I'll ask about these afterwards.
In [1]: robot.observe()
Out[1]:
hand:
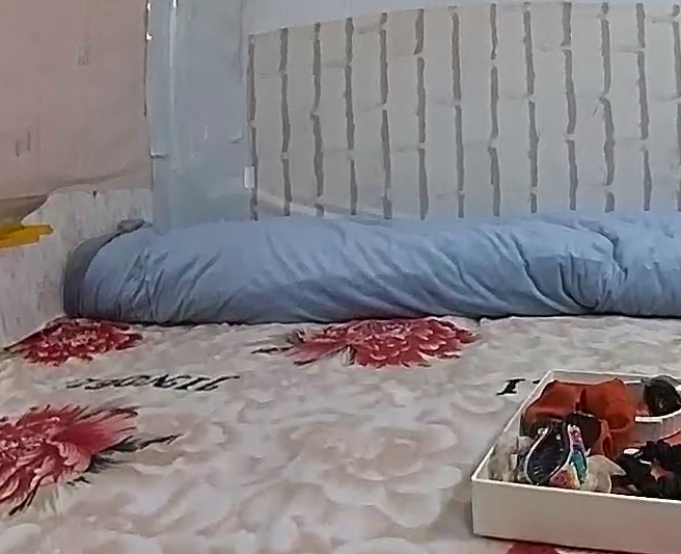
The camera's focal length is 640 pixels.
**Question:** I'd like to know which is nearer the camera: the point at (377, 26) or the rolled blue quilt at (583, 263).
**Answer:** The rolled blue quilt at (583, 263).

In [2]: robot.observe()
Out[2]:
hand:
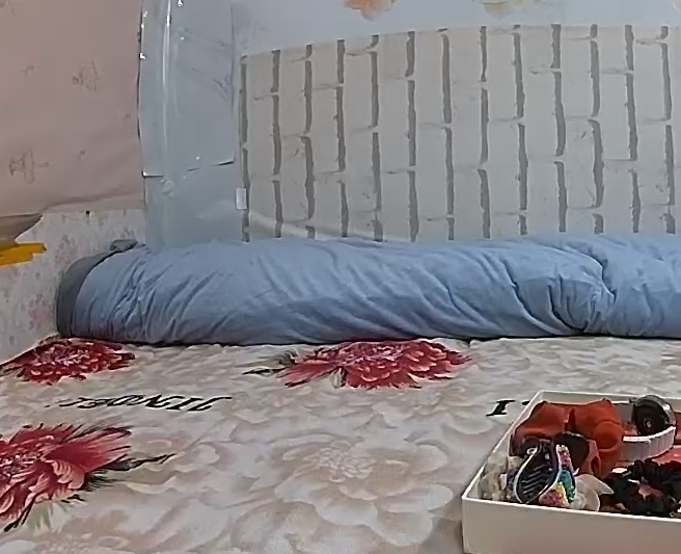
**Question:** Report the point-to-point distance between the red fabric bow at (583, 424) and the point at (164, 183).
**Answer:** Roughly 135.8cm.

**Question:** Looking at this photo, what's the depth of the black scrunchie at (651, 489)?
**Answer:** Roughly 36.8cm.

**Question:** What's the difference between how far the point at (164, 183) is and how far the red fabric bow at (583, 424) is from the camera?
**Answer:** Roughly 115.9cm.

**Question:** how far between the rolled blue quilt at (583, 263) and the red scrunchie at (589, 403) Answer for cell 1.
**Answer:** Roughly 55.1cm.

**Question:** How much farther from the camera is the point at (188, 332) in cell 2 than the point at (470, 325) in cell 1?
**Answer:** 18.4cm.

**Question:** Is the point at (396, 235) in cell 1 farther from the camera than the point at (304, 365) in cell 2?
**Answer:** Yes.

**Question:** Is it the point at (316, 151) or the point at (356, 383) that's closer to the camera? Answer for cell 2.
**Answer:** The point at (356, 383).

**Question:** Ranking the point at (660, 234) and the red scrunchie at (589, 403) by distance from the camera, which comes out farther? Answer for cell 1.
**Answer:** The point at (660, 234).

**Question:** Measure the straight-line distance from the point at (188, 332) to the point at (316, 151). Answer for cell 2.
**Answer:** Roughly 57.4cm.

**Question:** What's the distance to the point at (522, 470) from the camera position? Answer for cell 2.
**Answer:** Roughly 36.3cm.

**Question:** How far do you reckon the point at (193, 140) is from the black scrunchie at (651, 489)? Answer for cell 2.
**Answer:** Roughly 141.3cm.

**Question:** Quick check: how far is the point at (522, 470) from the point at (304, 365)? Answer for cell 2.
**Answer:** Roughly 54.0cm.

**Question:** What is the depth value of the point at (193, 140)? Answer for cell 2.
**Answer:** Roughly 156.4cm.

